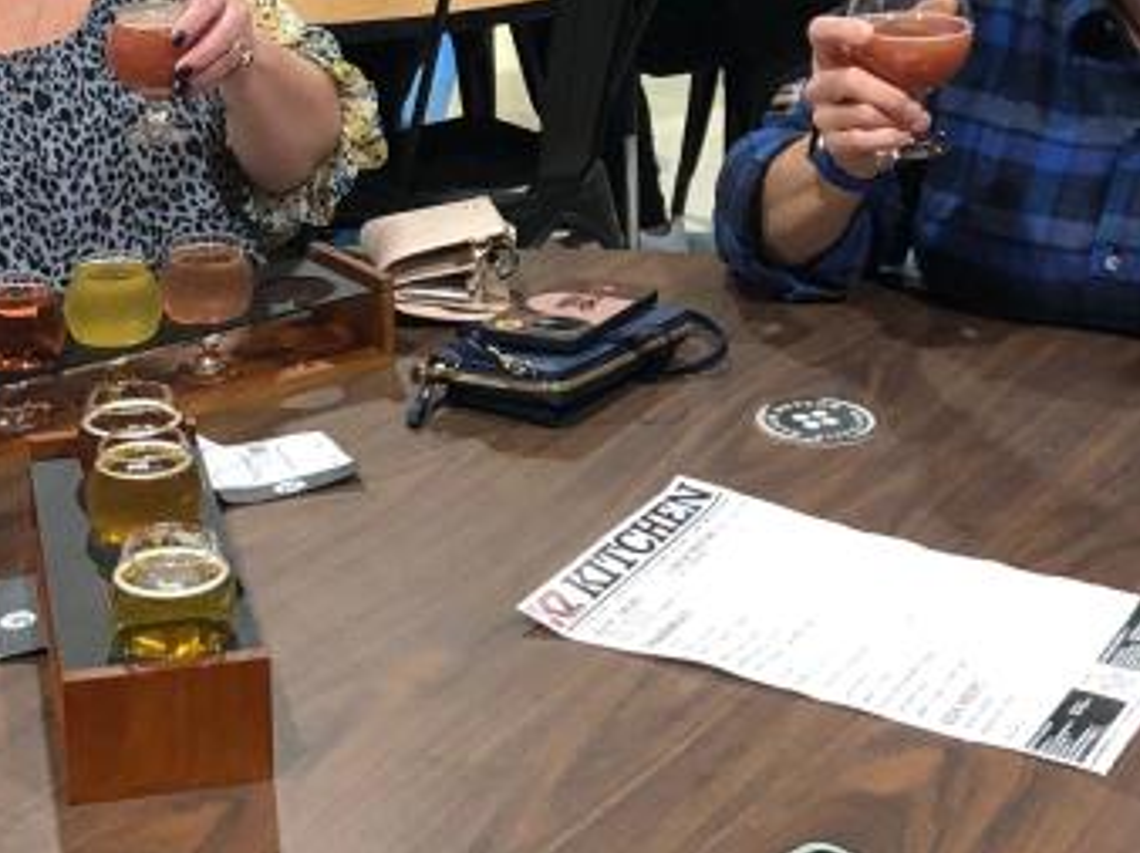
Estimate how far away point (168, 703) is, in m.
1.421
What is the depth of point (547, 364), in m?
2.008
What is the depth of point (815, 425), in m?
1.971
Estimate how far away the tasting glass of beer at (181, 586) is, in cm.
143.8
